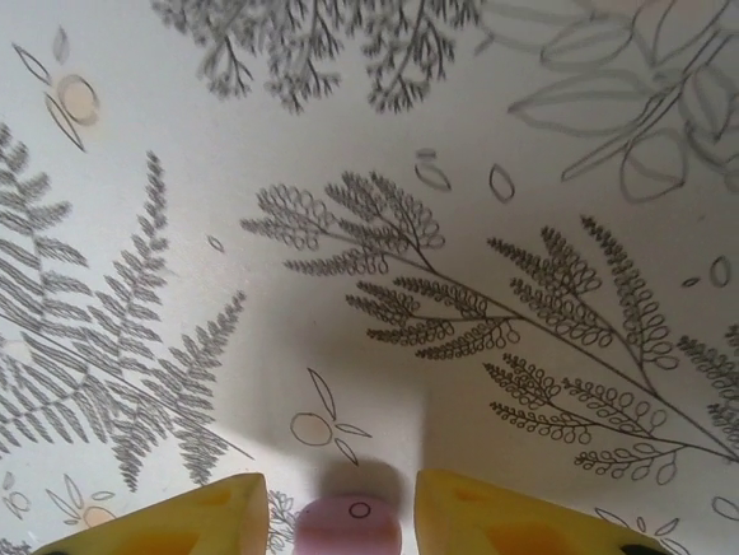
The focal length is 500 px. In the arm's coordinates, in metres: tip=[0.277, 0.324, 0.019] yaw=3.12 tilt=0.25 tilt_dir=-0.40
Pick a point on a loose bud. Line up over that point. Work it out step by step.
Loose bud: at (347, 540)
Going straight down, the gripper lands at: (350, 466)
Error right in the picture: about 0.001 m
Error up in the picture: about -0.009 m
Picture right, in the arm's axes = (cos(yaw), sin(yaw)) = (cos(3.12), sin(3.12)) = (-1.000, 0.022)
Picture up, in the arm's axes = (-sin(yaw), cos(yaw)) = (-0.022, -1.000)
Move = error right * picture right + error up * picture up = 0.001 * (-1.000, 0.022) + (-0.009) * (-0.022, -1.000) = (-0.001, 0.009) m
New position = tip + move = (0.277, 0.324) + (-0.001, 0.009) = (0.276, 0.333) m
Distance to move = sqrt((-0.001)^2 + 0.009^2) = 0.009 m
Already lined up (within 0.02 m)? 0.009 < 0.02, so yes
